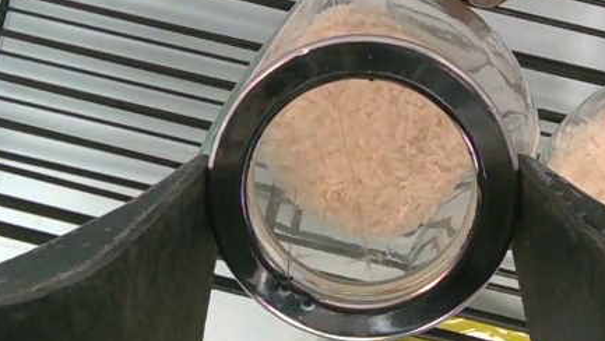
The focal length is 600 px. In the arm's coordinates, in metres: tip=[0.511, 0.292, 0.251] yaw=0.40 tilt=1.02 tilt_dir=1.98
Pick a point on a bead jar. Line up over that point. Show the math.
Bead jar: pixel (376, 126)
Where the gripper would land: (364, 163)
Error right in the picture ~ 0.003 m
Error up in the picture ~ 0.007 m
Picture right, in the arm's axes = (cos(yaw), sin(yaw)) = (cos(0.40), sin(0.40)) = (0.921, 0.389)
Picture up, in the arm's axes = (-sin(yaw), cos(yaw)) = (-0.389, 0.921)
Move = error right * picture right + error up * picture up = 0.003 * (0.921, 0.389) + 0.007 * (-0.389, 0.921) = (0.000, 0.008) m
New position = tip + move = (0.511, 0.292) + (0.000, 0.008) = (0.511, 0.300) m
Length of the move = sqrt(0.000**2 + 0.008**2) = 0.008 m
Lined up before the move (within 0.02 m)? 0.008 < 0.02, so yes
